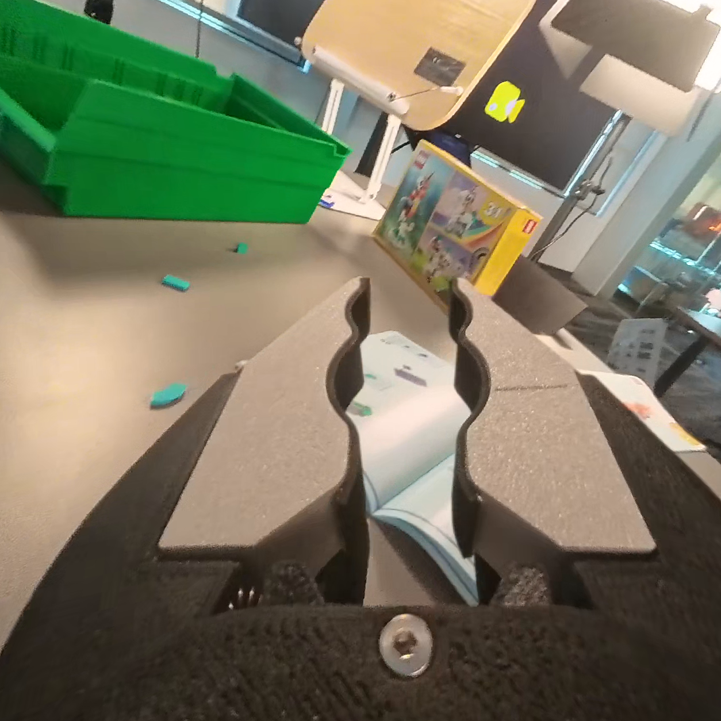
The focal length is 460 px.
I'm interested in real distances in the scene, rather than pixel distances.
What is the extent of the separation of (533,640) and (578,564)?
1.5 centimetres

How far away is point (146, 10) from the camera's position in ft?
7.57

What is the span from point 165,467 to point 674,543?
0.08 meters

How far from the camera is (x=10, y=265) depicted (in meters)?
0.29

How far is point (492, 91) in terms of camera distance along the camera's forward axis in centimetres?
176.6

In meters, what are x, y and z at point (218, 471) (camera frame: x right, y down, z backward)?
(-0.022, 0.017, -0.079)

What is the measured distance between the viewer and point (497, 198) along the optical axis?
46.3cm

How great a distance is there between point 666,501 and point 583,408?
21 millimetres

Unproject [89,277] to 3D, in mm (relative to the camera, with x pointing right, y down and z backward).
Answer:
(-170, -55, -315)

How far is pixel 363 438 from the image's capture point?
277 mm

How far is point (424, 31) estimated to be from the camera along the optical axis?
23.49 inches

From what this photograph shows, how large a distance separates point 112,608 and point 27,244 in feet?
1.07

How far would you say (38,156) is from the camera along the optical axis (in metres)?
0.35

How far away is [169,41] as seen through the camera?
7.935ft

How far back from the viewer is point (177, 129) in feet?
1.16

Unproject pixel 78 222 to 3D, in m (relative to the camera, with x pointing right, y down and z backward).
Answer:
(-0.204, -0.104, -0.360)
